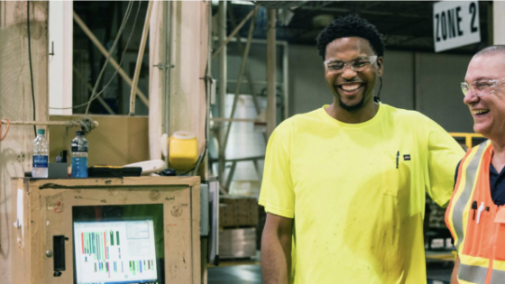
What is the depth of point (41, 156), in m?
3.592
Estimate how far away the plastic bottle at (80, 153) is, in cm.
358.2
